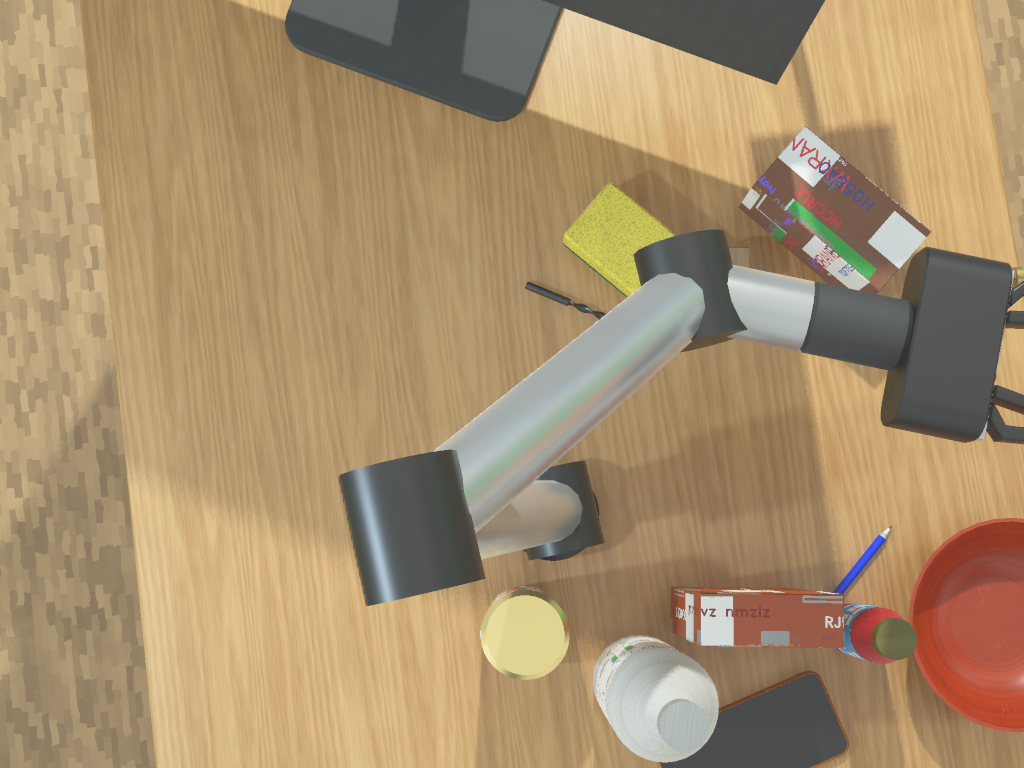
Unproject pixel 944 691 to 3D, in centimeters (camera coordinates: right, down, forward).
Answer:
(34.4, 24.4, 112.7)

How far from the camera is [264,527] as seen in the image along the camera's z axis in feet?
3.861

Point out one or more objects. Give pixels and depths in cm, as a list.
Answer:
- box [758, 617]: 99.2 cm

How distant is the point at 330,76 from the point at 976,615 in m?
0.707

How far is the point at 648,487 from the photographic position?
118.2 cm

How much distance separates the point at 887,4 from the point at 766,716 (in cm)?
61.6

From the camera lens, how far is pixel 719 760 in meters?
1.148

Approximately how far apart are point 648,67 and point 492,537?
0.610m

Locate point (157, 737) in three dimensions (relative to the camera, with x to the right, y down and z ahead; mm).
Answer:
(-289, 288, 1157)

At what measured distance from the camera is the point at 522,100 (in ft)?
3.970

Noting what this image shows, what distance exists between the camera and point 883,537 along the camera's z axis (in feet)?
3.838

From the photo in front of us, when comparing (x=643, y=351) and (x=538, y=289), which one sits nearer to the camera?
(x=643, y=351)

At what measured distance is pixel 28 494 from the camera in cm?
209.9

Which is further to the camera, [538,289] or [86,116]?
[86,116]

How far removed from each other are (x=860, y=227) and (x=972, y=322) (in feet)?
1.027

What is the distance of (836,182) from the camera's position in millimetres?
1135

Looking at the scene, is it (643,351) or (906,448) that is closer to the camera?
(643,351)

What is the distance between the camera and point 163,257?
3.948ft
